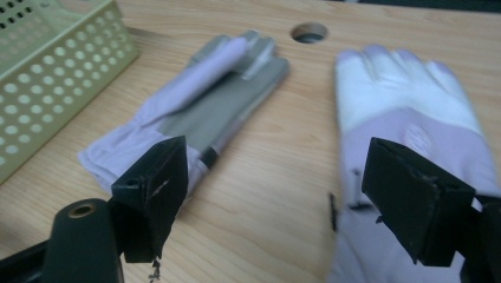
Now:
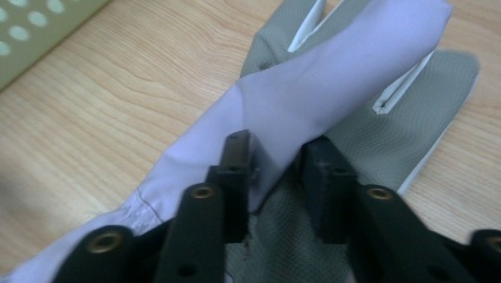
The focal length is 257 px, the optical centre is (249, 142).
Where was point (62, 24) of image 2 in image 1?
[51, 128]
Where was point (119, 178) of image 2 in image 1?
hidden
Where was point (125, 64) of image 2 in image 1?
hidden
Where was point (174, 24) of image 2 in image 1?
[122, 117]
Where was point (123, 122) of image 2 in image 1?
[89, 183]
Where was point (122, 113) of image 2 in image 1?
[88, 178]
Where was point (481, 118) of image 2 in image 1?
[295, 147]
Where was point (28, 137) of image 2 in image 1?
[28, 202]
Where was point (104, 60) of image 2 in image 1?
[78, 147]
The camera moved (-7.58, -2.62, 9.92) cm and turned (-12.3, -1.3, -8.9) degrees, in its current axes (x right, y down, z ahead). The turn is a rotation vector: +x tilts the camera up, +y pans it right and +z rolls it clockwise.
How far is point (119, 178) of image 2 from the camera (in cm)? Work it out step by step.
Match in image 1: hidden, so can't triangulate
Depth ~ 14.4 cm
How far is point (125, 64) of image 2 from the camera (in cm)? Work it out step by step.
Match in image 1: hidden, so can't triangulate
Depth ~ 17.8 cm
